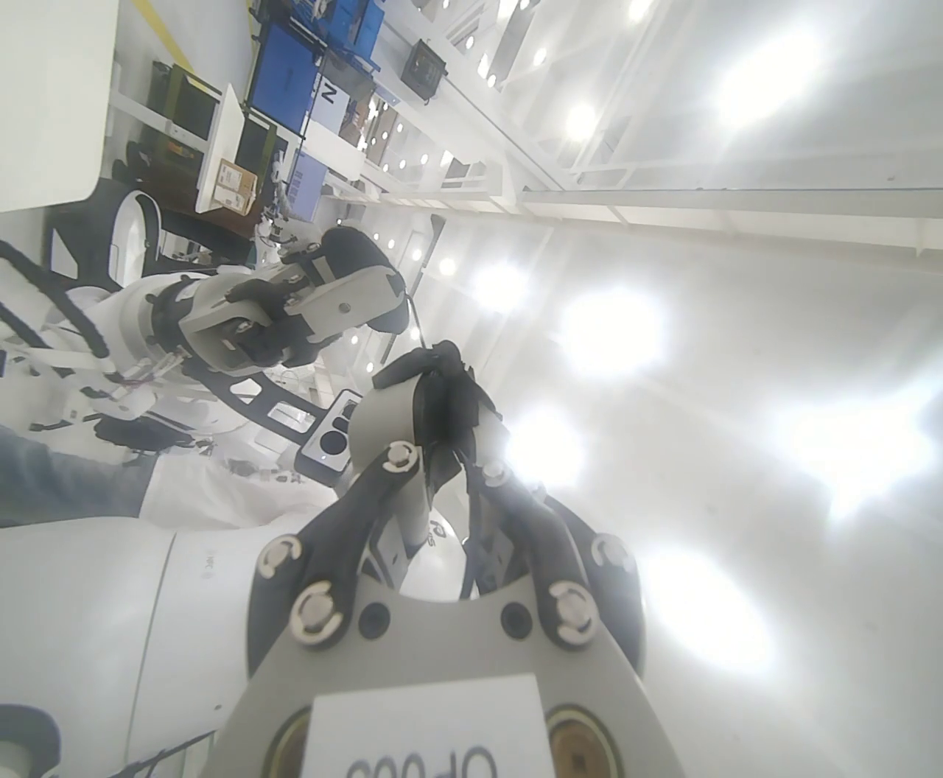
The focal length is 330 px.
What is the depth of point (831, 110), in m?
2.630
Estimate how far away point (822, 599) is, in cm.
206.8
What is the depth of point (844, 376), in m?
2.341
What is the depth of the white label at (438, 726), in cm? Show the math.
Physical size: about 3.3 cm
Endpoints: (310, 726), (545, 726)
Size in pixels = 545 - 310 = 235 px
Distance from the camera = focal length * physical size / size in pixels = 330 * 3.3 / 235 = 4.6 cm
